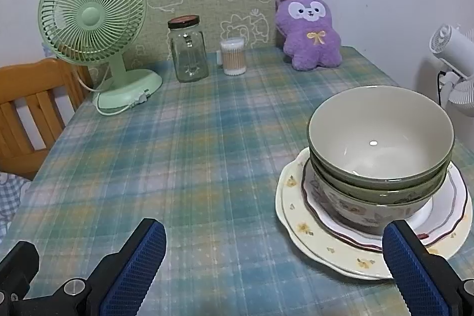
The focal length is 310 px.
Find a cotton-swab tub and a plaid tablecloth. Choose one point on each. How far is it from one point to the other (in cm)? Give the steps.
Cotton-swab tub: pixel (233, 57), depth: about 66.5 cm
Plaid tablecloth: pixel (200, 147), depth: about 46.4 cm
Difference across the image: about 19.5 cm
Depth difference = 66.5 - 46.4 = 20.1 cm
Distance = sqrt(difference across the image^2 + depth difference^2) = sqrt(19.5^2 + 20.1^2) = 28.0 cm
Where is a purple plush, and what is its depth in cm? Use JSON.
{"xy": [311, 29], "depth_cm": 66.6}
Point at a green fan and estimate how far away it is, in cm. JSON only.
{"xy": [95, 22], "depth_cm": 45.8}
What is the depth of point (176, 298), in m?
0.258
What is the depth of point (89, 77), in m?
0.736
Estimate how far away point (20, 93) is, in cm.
67.5
